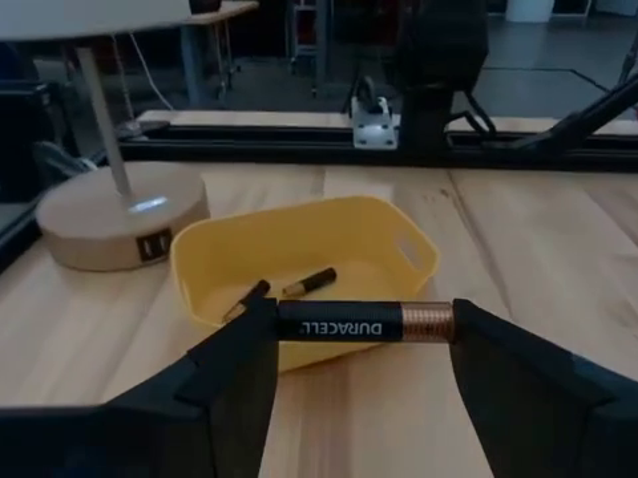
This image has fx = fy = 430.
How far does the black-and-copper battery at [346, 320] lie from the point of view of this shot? Looks like 10.1 centimetres.
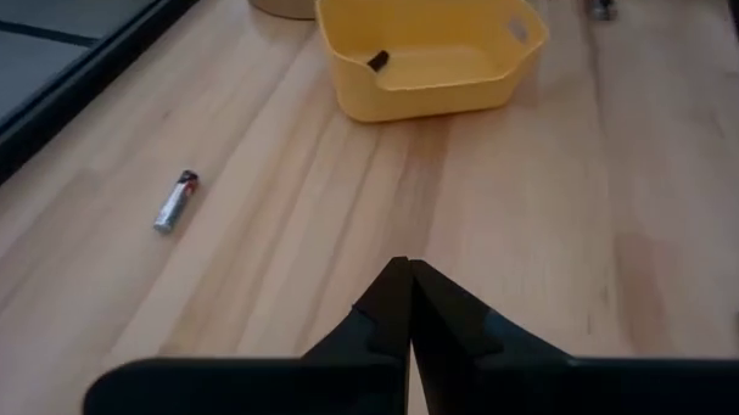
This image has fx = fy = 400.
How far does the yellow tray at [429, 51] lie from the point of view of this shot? Looks like 34.5 centimetres.
